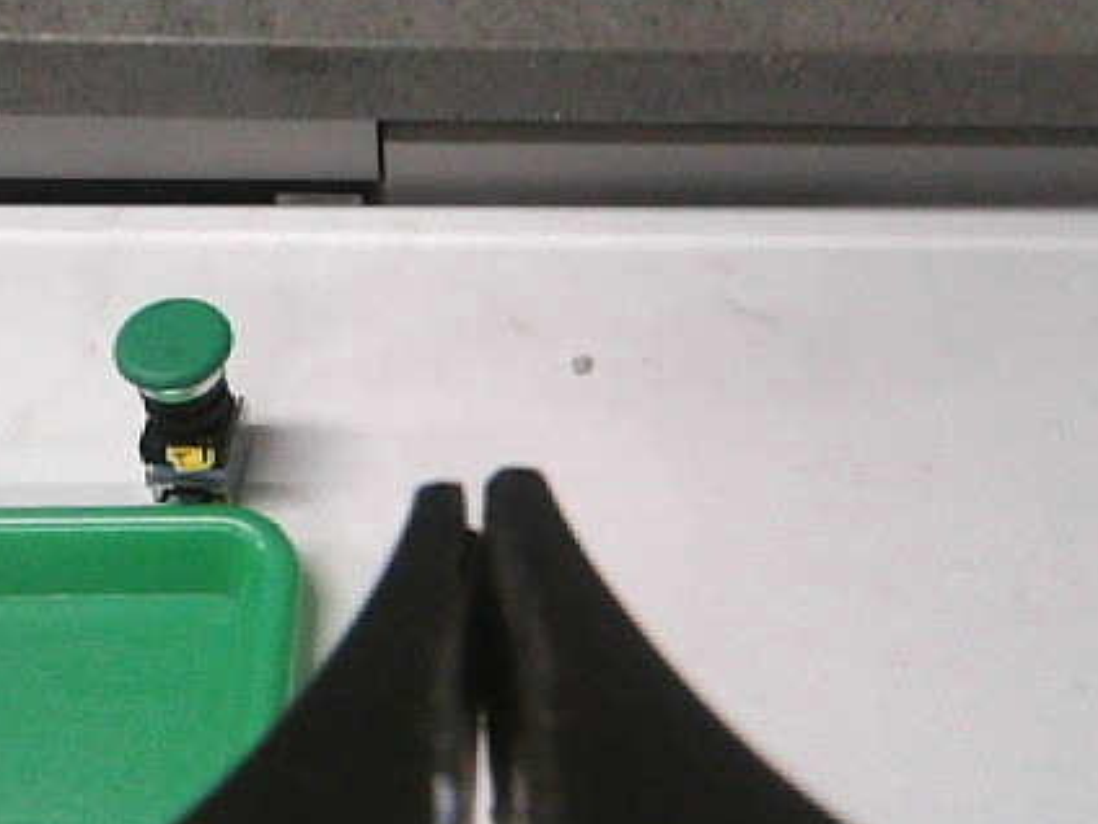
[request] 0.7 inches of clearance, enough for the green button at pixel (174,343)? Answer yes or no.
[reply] No
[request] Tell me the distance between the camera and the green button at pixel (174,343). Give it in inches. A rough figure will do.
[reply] 17 inches
